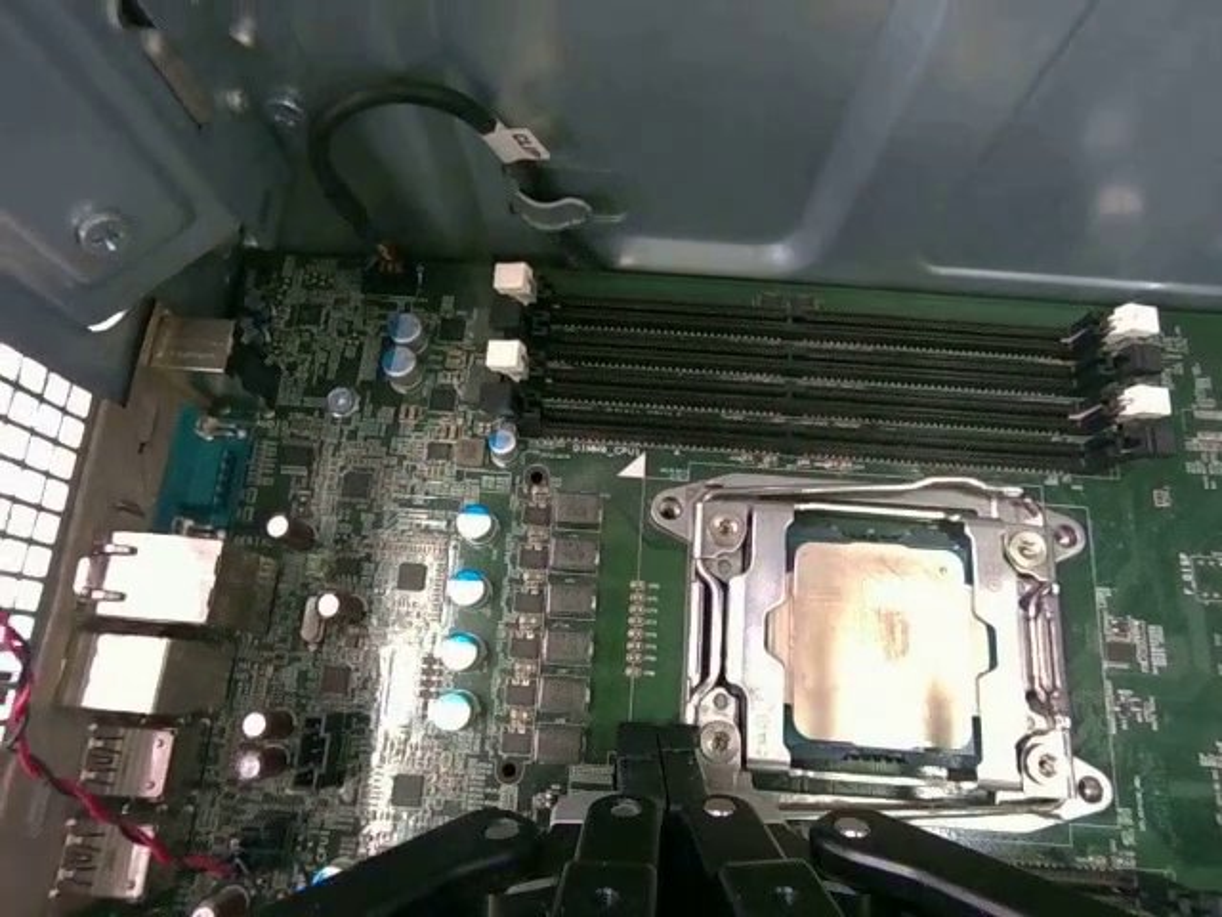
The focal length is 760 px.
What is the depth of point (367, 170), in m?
0.17
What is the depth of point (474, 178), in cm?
16.8
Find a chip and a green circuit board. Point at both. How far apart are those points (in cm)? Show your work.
Chip: pixel (558, 740), depth ≈ 16.0 cm
Green circuit board: pixel (384, 476), depth ≈ 18.1 cm
Offset across the image ≈ 7.0 cm
Depth offset = 18.1 − 16.0 = 2.1 cm
Total distance = √(offset across the image² + depth offset²) = √(7.0² + 2.1²) = 7.3 cm
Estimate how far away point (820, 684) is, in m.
0.16
